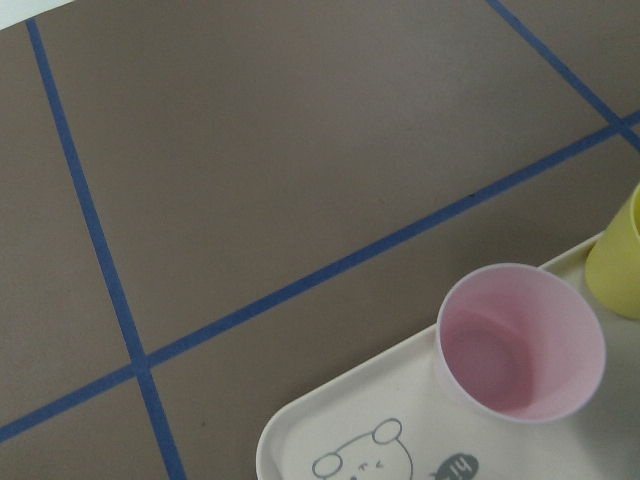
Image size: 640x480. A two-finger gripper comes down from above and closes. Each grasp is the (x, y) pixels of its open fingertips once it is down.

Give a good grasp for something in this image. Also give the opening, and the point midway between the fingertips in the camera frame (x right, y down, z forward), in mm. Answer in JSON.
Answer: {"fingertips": [[431, 312], [528, 433]], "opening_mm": 90, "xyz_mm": [99, 80, 293]}

